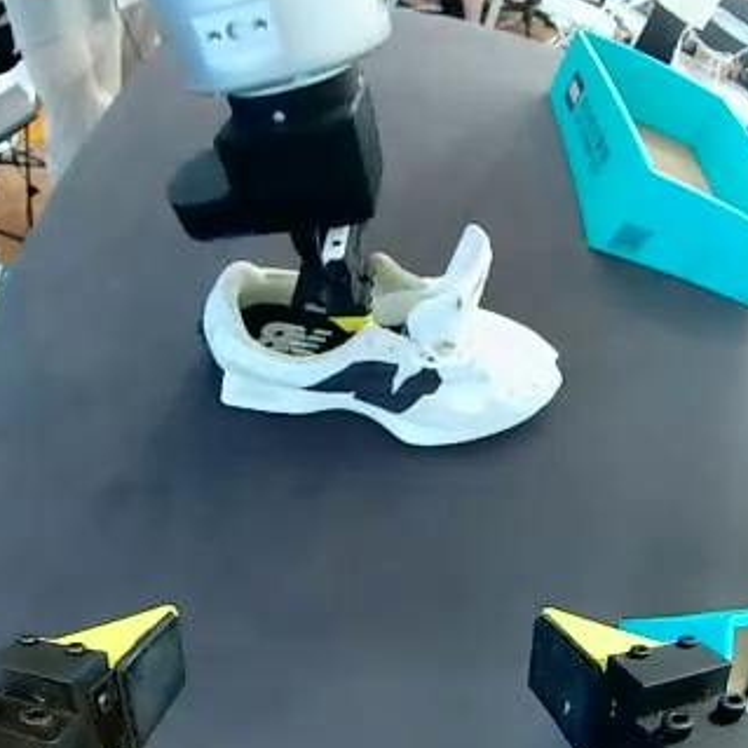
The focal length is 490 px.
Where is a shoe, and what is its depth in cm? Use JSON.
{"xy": [437, 366], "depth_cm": 34.1}
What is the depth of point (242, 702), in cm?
33.1
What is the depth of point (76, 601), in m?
0.336
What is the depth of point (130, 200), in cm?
45.9
